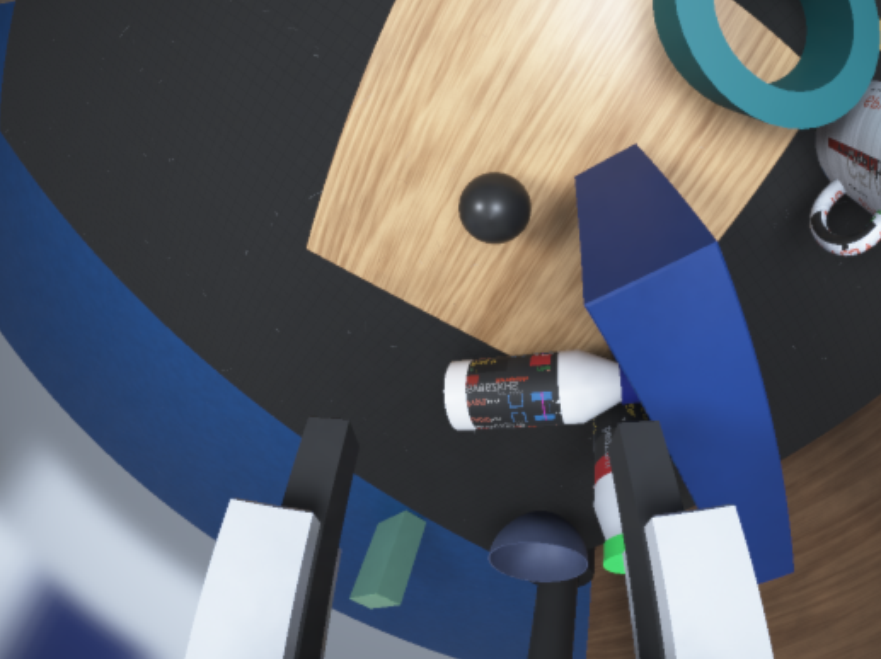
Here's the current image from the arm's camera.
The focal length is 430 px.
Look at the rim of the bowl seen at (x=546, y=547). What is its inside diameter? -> ~99 mm
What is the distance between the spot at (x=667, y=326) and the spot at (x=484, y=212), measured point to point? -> ~123 mm
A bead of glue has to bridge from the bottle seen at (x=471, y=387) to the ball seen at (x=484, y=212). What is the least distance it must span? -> ~83 mm
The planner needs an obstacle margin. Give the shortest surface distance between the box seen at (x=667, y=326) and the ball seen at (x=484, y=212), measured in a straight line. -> ~26 mm
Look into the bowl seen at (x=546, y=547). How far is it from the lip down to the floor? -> ~49 mm
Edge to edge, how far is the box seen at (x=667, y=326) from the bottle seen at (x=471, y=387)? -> ~18 mm
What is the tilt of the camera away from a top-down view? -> ~38°
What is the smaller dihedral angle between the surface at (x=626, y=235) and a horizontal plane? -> ~90°
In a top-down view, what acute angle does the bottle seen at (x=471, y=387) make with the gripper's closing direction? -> ~15°
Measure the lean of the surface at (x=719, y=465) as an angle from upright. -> ~90°
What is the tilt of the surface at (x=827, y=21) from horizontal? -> ~90°
